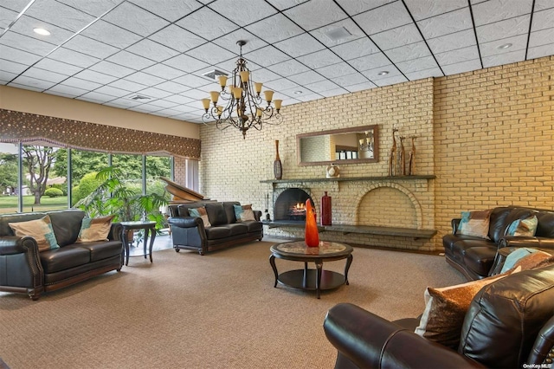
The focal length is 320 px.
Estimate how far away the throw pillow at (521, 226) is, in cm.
368.6
